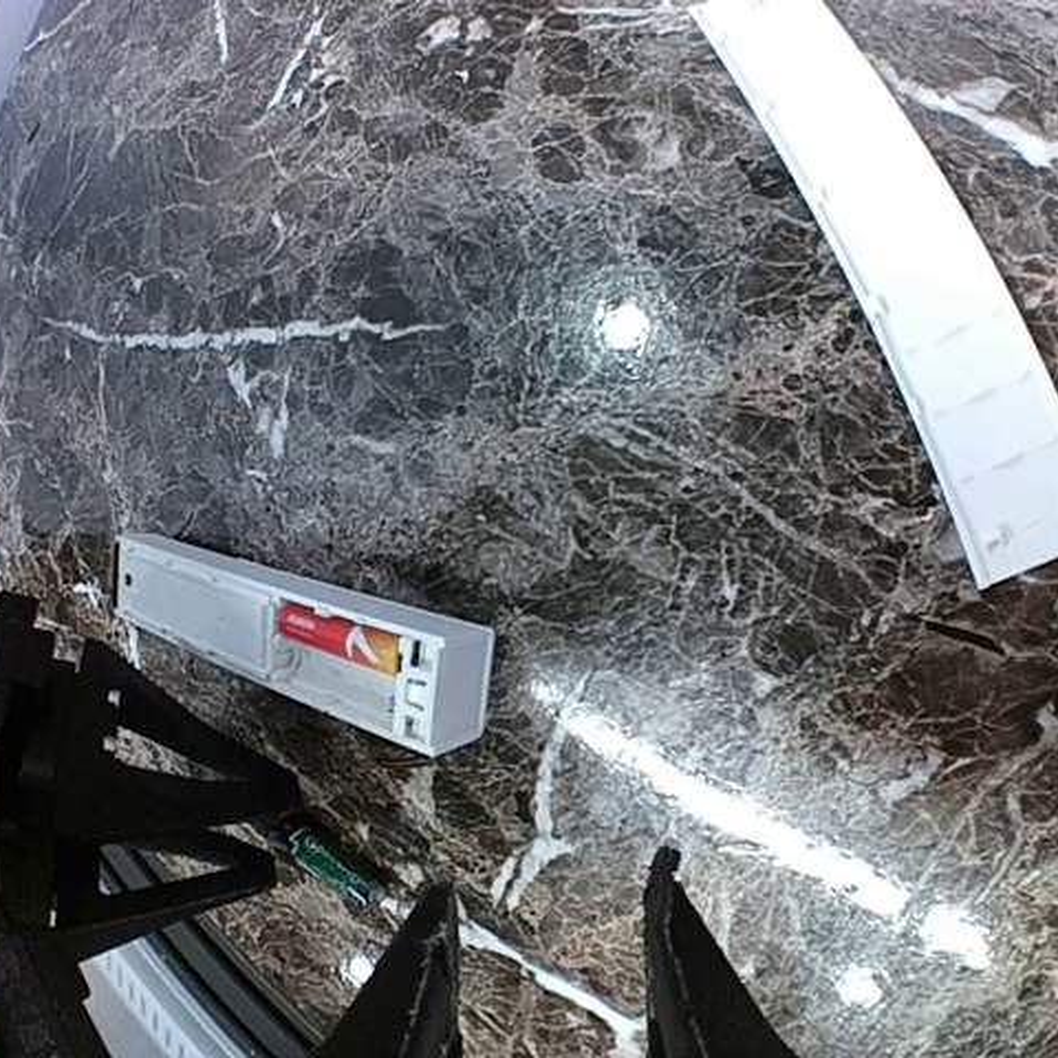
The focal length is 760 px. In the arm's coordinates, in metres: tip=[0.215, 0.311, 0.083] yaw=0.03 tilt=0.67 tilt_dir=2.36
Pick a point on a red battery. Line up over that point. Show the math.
Red battery: pixel (351, 640)
Spot straight below the gripper: (712, 771)
Error right in the picture ≈ -0.083 m
Error up in the picture ≈ 0.028 m
Picture right, in the arm's axes = (cos(yaw), sin(yaw)) = (cos(0.03), sin(0.03)) = (1.000, 0.030)
Picture up, in the arm's axes = (-sin(yaw), cos(yaw)) = (-0.030, 1.000)
Move = error right × picture right + error up × picture up = -0.083 × (1.000, 0.030) + 0.028 × (-0.030, 1.000) = (-0.084, 0.026) m
Target = tip + move = (0.215, 0.311) + (-0.084, 0.026) = (0.131, 0.337) m
Length of the move = √((-0.084)² + 0.026²) = 0.088 m
Lined up before moving (within 0.02 m)? 0.088 ≥ 0.02, so no
